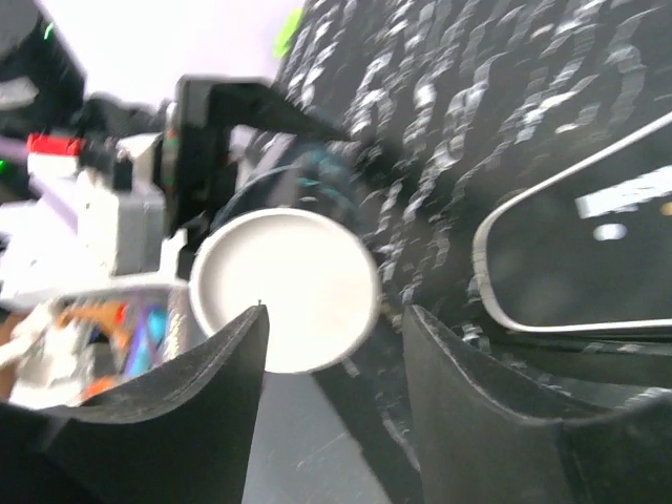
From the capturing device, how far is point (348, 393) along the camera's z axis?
18.96 inches

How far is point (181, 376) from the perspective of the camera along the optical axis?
0.086m

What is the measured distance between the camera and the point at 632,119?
304 millimetres

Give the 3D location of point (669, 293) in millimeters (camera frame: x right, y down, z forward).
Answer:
(194, 24, 260)

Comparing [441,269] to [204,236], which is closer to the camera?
[204,236]

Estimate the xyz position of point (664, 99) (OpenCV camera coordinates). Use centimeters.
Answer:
(21.4, -9.9, 29.1)

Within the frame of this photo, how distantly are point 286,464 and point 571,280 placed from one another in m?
0.410

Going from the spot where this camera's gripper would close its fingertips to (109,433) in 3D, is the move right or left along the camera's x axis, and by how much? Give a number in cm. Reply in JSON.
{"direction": "left", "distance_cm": 2.3}

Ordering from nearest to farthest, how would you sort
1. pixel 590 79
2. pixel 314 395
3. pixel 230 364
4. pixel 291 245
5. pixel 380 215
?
1. pixel 230 364
2. pixel 291 245
3. pixel 590 79
4. pixel 380 215
5. pixel 314 395

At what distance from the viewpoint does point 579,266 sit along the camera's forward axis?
11.85 inches

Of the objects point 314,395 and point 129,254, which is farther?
point 314,395

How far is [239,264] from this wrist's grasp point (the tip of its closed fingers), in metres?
0.040

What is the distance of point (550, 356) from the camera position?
32.4 centimetres

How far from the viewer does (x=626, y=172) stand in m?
0.289

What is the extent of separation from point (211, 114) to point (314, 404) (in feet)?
1.236

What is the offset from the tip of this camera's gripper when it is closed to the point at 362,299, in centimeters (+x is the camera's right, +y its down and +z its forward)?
(1.0, -0.4, 1.7)

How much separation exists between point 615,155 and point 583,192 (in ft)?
0.098

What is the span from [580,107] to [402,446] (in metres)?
0.321

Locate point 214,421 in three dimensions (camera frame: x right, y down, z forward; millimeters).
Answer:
(-23, 32, 85)

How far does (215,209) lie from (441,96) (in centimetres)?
25.5

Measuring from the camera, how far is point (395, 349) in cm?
44.6

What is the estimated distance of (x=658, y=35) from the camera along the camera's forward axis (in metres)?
0.299

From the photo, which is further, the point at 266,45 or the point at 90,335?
the point at 90,335

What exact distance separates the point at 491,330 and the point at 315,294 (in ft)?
0.799

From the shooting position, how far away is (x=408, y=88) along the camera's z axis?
1.560 ft

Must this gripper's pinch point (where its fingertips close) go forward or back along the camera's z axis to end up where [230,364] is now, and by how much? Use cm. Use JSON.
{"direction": "back", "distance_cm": 5.2}

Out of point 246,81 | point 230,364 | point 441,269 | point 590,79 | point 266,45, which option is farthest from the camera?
point 266,45
